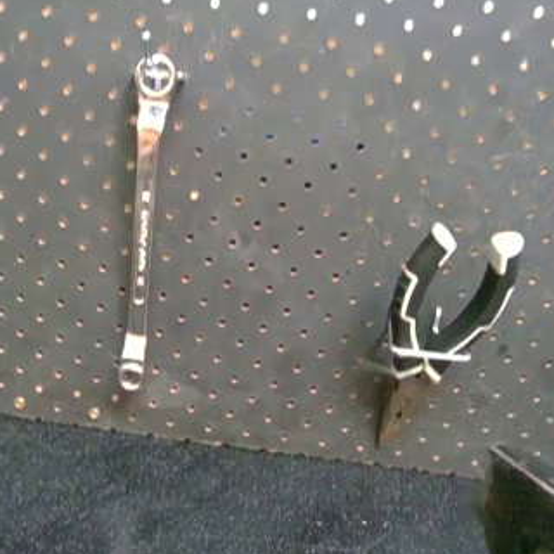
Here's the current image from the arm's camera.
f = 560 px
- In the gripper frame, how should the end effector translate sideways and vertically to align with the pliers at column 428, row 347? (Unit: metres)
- 0.122 m to the right, 0.106 m down
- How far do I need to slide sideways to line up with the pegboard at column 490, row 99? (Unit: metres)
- 0.144 m to the right
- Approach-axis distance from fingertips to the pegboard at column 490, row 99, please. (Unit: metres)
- About 0.254 m
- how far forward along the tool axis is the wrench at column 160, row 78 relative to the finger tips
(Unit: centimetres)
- About 25.4 cm
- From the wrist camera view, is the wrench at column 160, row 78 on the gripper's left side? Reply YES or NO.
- YES
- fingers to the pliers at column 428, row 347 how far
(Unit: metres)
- About 0.267 m
